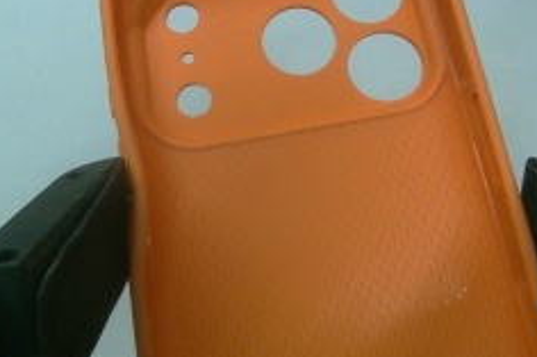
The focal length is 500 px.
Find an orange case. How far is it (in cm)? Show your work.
Position in the image: (337, 274)
Opposite edges: (135, 198), (506, 159)
Size in the image = sqrt((506 - 135)^2 + (198 - 159)^2) = 373 px
True size ≈ 6.7 cm
Distance from the camera = focal length * true size / size in the image = 500 * 6.7 / 373 = 9.0 cm
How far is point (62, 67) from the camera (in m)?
0.24
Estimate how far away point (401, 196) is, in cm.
9.4
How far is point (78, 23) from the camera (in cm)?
26.3
